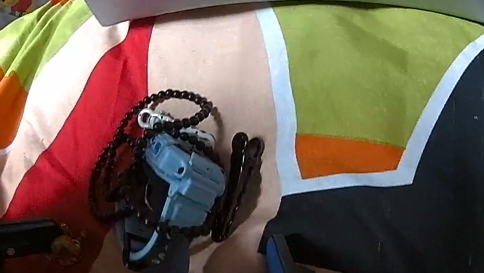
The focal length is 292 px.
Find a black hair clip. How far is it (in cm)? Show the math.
Position in the image: (239, 185)
Endpoints: (225, 239), (250, 138)
Size in the image = sqrt((250 - 225)^2 + (239 - 138)^2) = 104 px
Real size: about 5.3 cm
Depth = focal length * real size / size in the image = 292 * 5.3 / 104 = 14.9 cm
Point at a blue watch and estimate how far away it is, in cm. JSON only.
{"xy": [185, 183], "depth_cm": 12.9}
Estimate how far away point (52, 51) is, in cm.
25.4
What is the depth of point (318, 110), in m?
0.13
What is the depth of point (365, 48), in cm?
12.2
